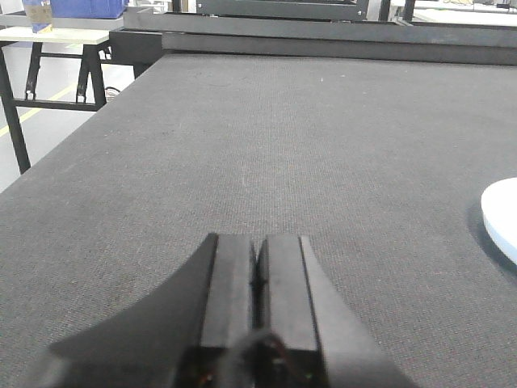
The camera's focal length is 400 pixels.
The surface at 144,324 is 5.5 inches above the table.
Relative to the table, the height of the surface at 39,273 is 0.0 inches.
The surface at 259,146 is 0.0 inches above the table.
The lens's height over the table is 7.8 inches.
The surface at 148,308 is 5.4 inches above the table.
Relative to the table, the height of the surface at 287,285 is 5.3 inches.
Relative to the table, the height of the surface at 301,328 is 5.3 inches.
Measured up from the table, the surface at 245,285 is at 5.3 inches.
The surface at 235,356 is 5.4 inches above the table.
